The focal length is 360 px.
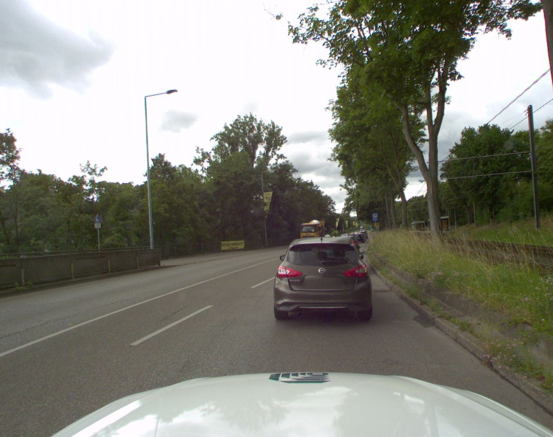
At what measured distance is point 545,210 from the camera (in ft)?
109

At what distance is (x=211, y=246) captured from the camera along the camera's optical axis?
41.9 metres

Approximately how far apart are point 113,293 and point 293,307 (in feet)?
22.3

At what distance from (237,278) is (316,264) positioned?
7702 mm

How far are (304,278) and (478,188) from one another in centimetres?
4608

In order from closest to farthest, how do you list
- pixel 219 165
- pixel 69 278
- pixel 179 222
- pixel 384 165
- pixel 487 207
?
pixel 69 278 < pixel 384 165 < pixel 179 222 < pixel 487 207 < pixel 219 165

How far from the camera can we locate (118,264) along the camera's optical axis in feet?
53.7

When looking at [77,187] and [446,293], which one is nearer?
[446,293]

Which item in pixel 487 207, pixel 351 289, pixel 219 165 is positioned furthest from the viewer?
pixel 219 165

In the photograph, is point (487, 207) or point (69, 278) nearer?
point (69, 278)

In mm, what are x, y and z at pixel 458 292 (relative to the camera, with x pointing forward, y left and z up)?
(6134, -3176, -1285)

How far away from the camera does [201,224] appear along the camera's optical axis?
126ft

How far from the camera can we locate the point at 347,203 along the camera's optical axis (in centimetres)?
6911

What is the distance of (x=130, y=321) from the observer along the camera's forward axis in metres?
6.72

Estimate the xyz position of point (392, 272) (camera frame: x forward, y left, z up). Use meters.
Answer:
(11.97, -3.93, -1.83)

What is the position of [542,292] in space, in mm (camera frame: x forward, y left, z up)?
(4165, -3204, -875)

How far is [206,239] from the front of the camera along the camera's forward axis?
39178mm

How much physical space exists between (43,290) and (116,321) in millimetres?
6599

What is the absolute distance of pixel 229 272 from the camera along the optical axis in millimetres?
15725

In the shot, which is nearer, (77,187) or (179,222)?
(77,187)

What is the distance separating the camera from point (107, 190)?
3239cm

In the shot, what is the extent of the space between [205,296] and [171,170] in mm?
32726

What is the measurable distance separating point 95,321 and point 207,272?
942cm
